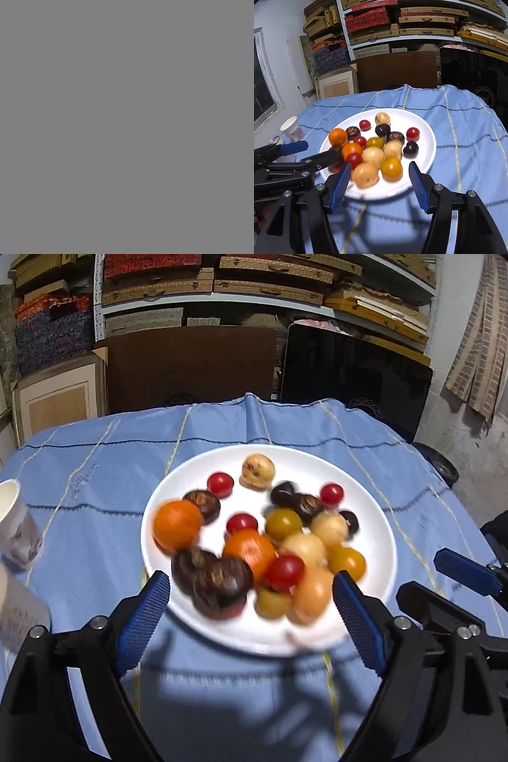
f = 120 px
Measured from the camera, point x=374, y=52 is 43.2 in away.
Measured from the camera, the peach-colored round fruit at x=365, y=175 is 7.0 in away.
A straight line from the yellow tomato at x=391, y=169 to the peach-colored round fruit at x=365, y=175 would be 1.7 in long.
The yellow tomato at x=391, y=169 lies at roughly 7.2 in from the camera.
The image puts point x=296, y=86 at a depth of 45.8 in.
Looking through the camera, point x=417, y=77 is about 42.4 in away.
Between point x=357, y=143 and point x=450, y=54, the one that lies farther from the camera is point x=450, y=54.
